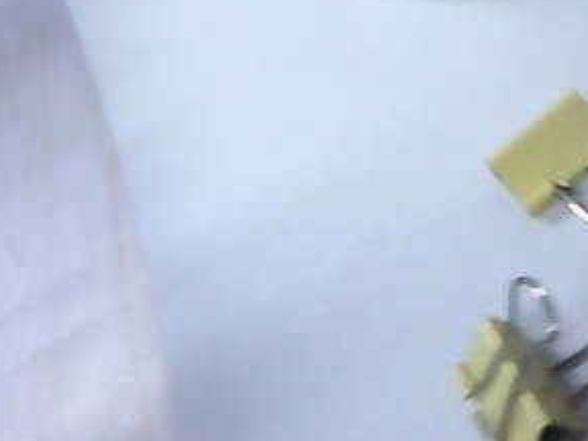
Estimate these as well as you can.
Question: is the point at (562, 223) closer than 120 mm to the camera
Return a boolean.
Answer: false

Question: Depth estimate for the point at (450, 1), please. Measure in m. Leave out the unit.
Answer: 0.253

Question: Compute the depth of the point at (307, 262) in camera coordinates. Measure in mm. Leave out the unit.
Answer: 228

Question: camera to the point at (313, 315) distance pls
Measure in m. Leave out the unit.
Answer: 0.218

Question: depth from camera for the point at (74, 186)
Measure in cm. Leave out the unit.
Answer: 40.9

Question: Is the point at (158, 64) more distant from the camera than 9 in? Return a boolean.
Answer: true

